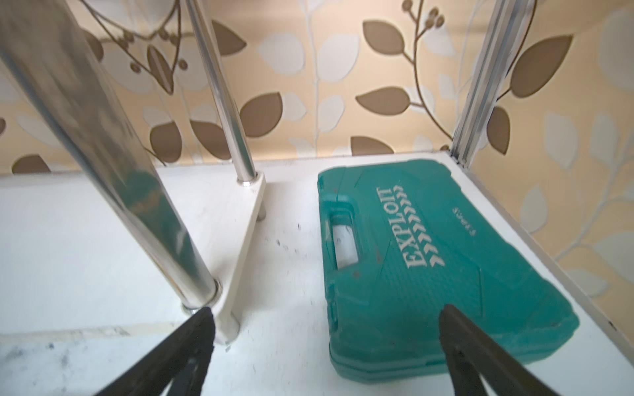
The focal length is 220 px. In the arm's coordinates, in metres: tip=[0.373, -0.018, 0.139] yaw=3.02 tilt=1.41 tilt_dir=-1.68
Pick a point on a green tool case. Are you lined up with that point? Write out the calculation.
Green tool case: at (428, 256)
Going straight down, the gripper lands at: (329, 385)
Gap right in the picture ≈ 0.092 m
Gap up in the picture ≈ 0.088 m
Picture right, in the arm's axes = (cos(yaw), sin(yaw)) = (cos(3.02), sin(3.02)) = (-0.993, 0.121)
Picture up, in the arm's axes = (-sin(yaw), cos(yaw)) = (-0.121, -0.993)
Move = gap right * picture right + gap up * picture up = 0.092 * (-0.993, 0.121) + 0.088 * (-0.121, -0.993) = (-0.102, -0.076) m
Target = tip + move = (0.373, -0.018) + (-0.102, -0.076) = (0.271, -0.094) m
Distance to move = sqrt((-0.102)^2 + (-0.076)^2) = 0.127 m
Lined up (within 0.02 m)? 0.127 >= 0.02, so no
